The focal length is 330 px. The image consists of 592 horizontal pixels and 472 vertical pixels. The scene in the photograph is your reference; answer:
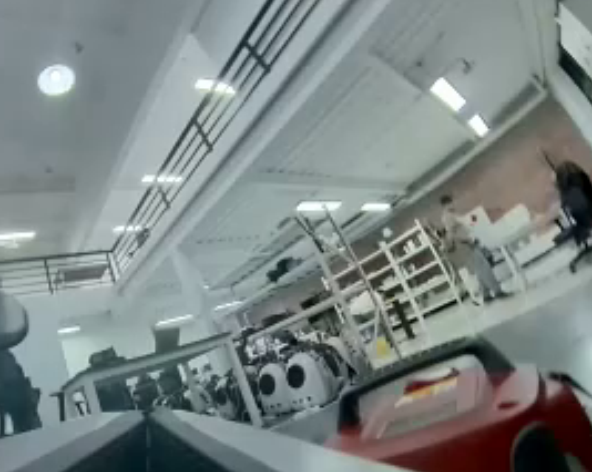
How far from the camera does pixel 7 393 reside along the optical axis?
161.4 centimetres

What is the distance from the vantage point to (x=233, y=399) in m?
2.730

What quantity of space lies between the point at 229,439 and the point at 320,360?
2.570m

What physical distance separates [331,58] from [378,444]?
2937 millimetres

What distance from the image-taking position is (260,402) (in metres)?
2.631

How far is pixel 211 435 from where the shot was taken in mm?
83

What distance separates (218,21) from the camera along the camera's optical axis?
3645 millimetres

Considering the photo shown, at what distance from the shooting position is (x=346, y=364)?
2.700 meters

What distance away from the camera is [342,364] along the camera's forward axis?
2.659m

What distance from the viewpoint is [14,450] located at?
0.051 meters

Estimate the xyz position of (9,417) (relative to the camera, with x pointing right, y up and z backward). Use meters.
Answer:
(-1.878, -1.341, -1.573)

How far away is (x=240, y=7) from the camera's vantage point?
11.142 ft

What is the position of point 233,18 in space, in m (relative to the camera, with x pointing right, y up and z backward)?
(-0.524, 2.467, -3.484)

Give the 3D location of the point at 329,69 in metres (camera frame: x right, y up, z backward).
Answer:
(0.334, 1.335, -2.747)
